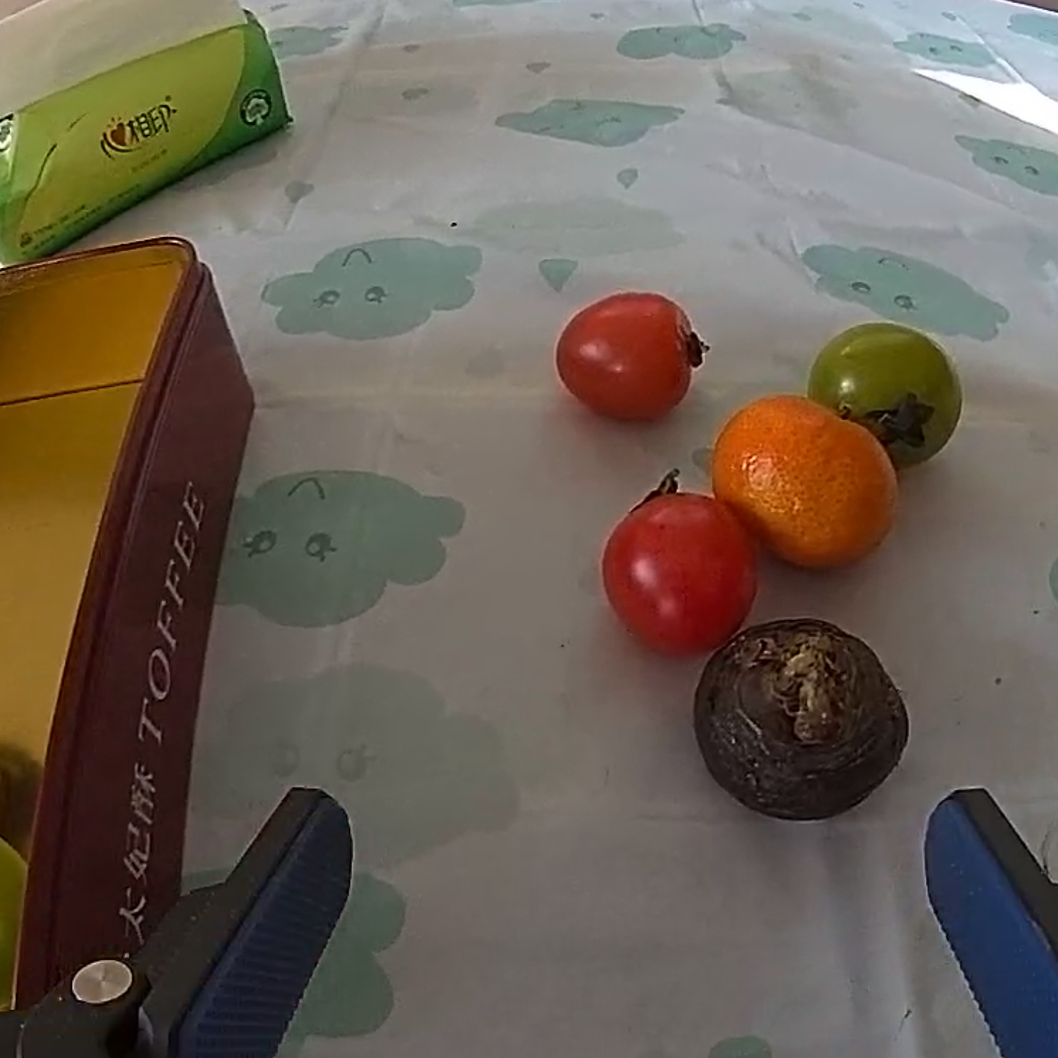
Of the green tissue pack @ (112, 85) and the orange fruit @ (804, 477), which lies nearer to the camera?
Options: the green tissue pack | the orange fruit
the orange fruit
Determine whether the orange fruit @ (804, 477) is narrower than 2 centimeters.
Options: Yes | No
No
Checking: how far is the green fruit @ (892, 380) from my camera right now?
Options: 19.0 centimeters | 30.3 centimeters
19.0 centimeters
